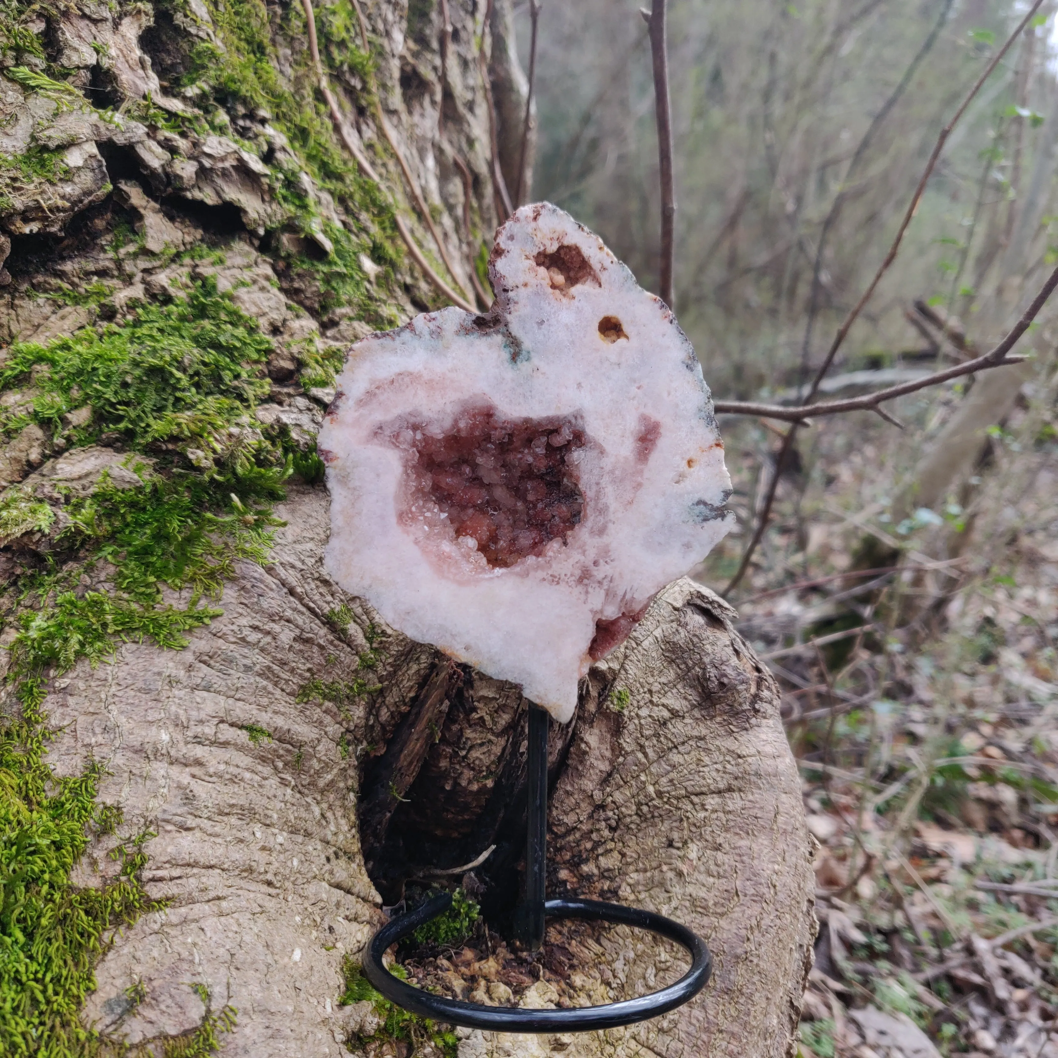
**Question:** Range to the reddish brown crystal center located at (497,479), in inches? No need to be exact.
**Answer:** 8

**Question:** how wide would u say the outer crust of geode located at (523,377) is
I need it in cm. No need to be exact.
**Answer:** 9

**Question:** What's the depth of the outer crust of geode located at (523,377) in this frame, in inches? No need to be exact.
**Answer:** 8

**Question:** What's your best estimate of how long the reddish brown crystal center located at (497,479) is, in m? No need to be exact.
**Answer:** 0.05

